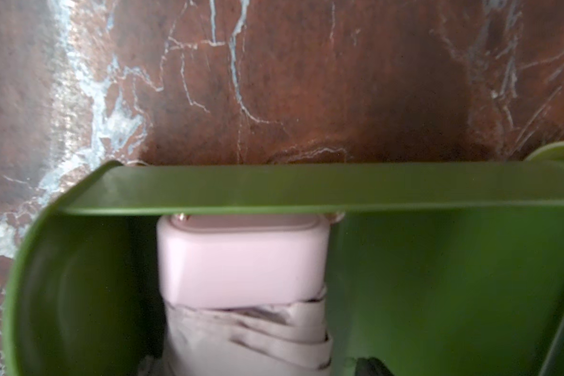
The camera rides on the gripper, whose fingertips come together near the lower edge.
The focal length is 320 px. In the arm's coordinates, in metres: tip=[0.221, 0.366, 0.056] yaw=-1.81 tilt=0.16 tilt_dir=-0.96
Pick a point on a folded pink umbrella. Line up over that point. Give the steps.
Folded pink umbrella: pixel (246, 344)
Going straight down, the gripper lands at: (258, 365)
Gap right in the image ≈ -0.004 m
Gap up in the image ≈ 0.007 m
Image right, in the arm's axes = (cos(yaw), sin(yaw)) = (cos(-1.81), sin(-1.81)) = (-0.237, -0.972)
Image up, in the arm's axes = (-sin(yaw), cos(yaw)) = (0.972, -0.237)
Move = gap right · image right + gap up · image up = -0.004 · (-0.237, -0.972) + 0.007 · (0.972, -0.237) = (0.008, 0.002) m
Target = tip + move = (0.221, 0.366) + (0.008, 0.002) = (0.229, 0.368) m
Distance to move = √(0.008² + 0.002²) = 0.008 m
Lined up before moving (within 0.02 m)? 0.008 < 0.02, so yes
